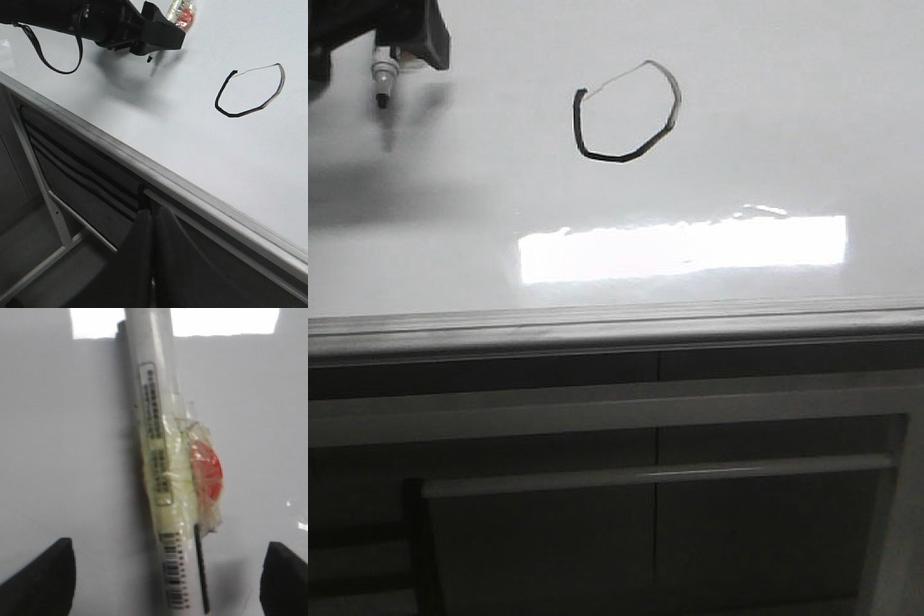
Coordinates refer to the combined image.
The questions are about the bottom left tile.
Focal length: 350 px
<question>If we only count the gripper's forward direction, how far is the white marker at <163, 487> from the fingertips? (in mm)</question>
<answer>6 mm.</answer>
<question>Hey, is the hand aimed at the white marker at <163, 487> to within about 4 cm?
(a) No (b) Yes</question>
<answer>b</answer>
